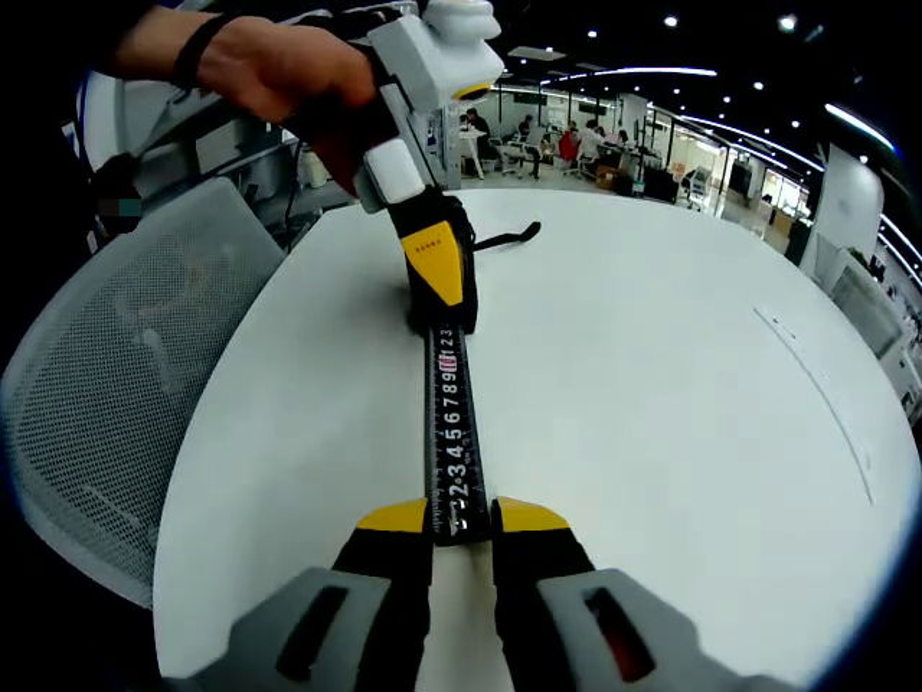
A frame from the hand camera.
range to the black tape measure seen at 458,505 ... 4.4 in
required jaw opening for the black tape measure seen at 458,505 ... 0.9 in
